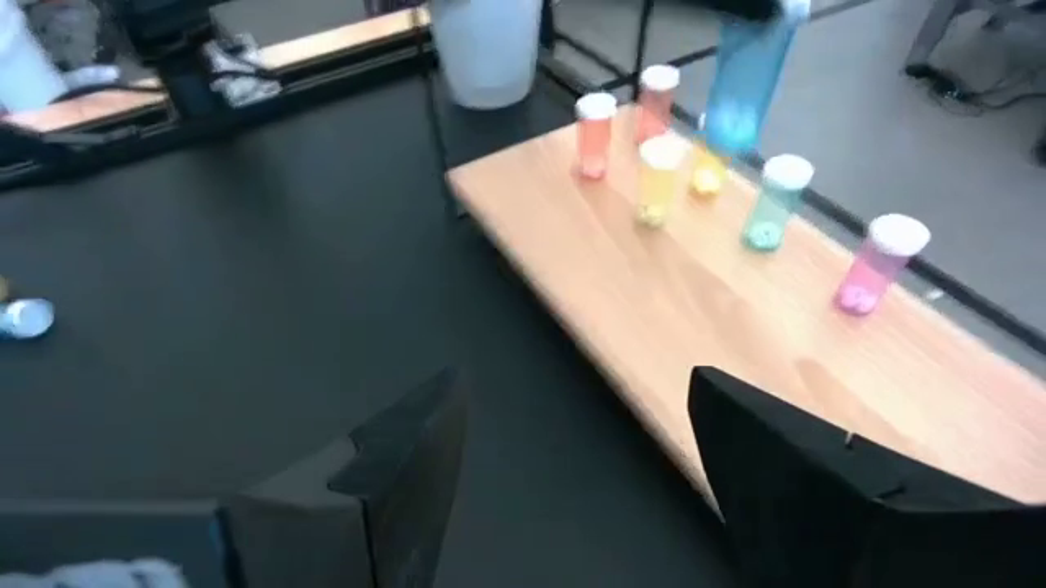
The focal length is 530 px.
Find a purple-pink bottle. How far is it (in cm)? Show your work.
Position in the image: (881, 263)
Endpoints: (839, 307), (911, 217)
Size in pixels = √((911 − 839)² + (307 − 217)²) = 115 px
True size ≈ 6.5 cm
Depth = focal length × true size ÷ size in pixels = 530 × 6.5 ÷ 115 = 30.0 cm
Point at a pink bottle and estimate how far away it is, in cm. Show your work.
Position in the image: (597, 134)
Endpoints: (596, 93), (596, 178)
Size in pixels = 178 − 93 = 85 px
True size ≈ 6.3 cm
Depth = focal length × true size ÷ size in pixels = 530 × 6.3 ÷ 85 = 39.3 cm
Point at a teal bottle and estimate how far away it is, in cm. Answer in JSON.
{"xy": [777, 201], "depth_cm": 33.8}
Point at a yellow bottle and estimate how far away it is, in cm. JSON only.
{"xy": [662, 177], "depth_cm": 35.4}
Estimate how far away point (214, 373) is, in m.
0.372
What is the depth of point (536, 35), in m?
0.554
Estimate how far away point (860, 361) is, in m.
0.305
